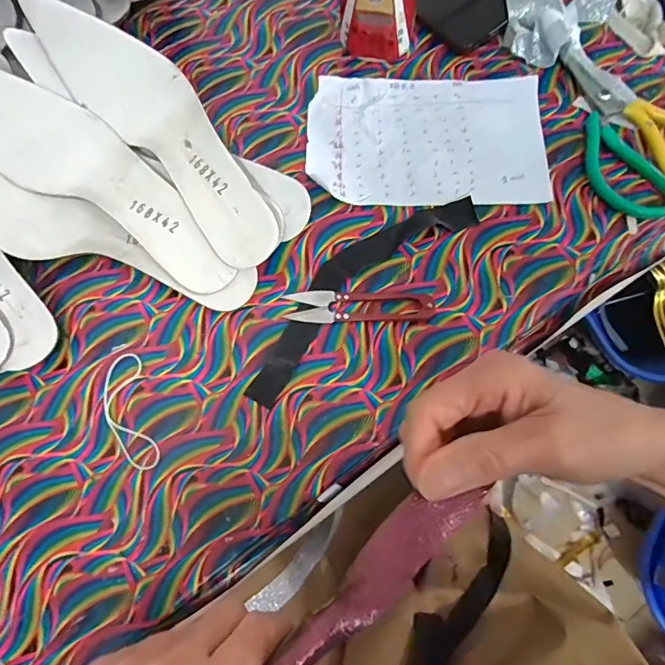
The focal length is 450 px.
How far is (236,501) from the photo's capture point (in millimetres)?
320

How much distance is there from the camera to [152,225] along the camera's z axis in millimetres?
359

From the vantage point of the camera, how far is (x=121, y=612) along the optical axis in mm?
303

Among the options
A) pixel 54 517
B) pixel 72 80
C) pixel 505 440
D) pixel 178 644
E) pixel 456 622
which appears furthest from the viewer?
pixel 456 622

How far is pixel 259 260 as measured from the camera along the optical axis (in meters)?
0.355

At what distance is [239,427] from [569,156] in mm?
365

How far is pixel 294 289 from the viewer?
36.9cm

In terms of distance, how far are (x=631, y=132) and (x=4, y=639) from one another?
0.621m

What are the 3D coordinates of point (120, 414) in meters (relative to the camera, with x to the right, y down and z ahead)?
(-0.160, 0.061, 0.343)

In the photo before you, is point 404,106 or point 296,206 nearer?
point 296,206

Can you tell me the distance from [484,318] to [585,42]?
29.4cm

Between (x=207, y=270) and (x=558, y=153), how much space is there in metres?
0.319

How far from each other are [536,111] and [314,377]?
1.032ft

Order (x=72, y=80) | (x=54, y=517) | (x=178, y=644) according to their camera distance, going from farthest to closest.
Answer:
(x=72, y=80)
(x=54, y=517)
(x=178, y=644)

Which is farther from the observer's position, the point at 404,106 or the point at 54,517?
the point at 404,106

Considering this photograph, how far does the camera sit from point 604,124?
0.401m

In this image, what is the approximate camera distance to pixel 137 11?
18.46 inches

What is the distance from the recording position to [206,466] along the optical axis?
0.328 metres

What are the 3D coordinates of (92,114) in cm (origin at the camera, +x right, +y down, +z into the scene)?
(-20.0, -18.1, 37.8)

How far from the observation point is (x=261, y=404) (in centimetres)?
34.2

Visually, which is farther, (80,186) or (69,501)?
(80,186)

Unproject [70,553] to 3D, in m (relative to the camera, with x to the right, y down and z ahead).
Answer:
(-0.181, 0.153, 0.315)

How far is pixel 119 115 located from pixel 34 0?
91mm
